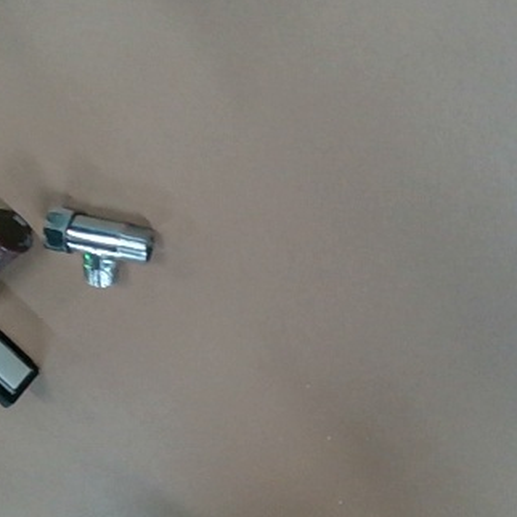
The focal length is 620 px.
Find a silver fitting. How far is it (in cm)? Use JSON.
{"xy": [105, 243], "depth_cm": 33.5}
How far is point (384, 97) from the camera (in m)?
0.279
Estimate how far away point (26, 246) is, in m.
0.356
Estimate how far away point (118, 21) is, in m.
0.289
